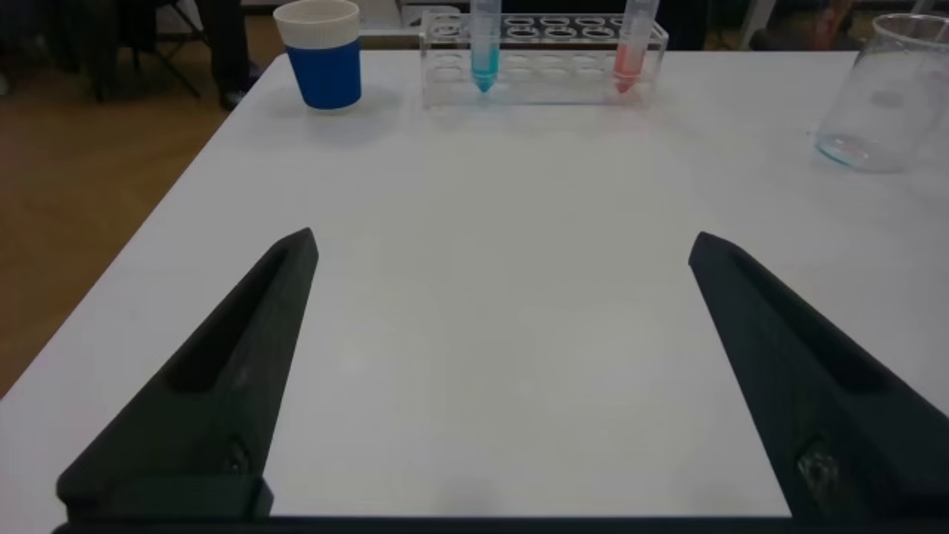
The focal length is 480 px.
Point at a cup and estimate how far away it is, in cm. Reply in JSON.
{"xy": [318, 22], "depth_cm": 41.2}
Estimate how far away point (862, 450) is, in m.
0.07
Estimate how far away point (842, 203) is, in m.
0.38
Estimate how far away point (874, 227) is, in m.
0.35
